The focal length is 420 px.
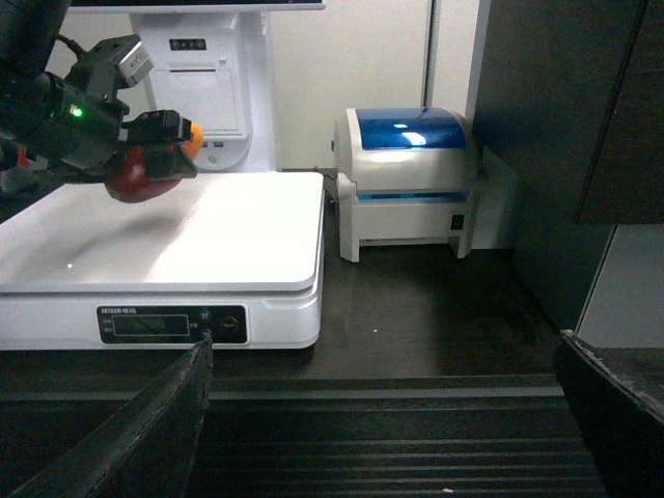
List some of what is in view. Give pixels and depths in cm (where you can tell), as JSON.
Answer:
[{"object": "checkout", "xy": [394, 457], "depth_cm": 42.3}, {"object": "mango", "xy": [140, 180], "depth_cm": 35.8}, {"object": "scale", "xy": [209, 239]}]

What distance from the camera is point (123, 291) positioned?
0.351 metres

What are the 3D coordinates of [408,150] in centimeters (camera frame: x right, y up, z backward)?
(8.1, 12.4, -48.7)

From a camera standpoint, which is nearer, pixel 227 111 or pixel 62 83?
pixel 62 83

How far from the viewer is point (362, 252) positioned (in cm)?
57.6

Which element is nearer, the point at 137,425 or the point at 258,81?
the point at 137,425

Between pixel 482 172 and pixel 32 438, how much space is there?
0.545 meters

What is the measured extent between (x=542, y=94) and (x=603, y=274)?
16.0 cm

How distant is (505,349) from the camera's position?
40.8cm

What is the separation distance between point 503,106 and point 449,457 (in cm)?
35.8

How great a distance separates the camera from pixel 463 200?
51.1 centimetres

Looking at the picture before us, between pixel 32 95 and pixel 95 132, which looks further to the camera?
pixel 95 132

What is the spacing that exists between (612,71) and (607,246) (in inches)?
6.03

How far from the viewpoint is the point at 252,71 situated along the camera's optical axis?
1.951 ft

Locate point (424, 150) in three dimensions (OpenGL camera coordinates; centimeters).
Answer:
(10.1, 12.4, -48.7)

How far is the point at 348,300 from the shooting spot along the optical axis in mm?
482

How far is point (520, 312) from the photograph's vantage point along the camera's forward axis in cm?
45.7

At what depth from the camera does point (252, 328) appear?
1.203ft
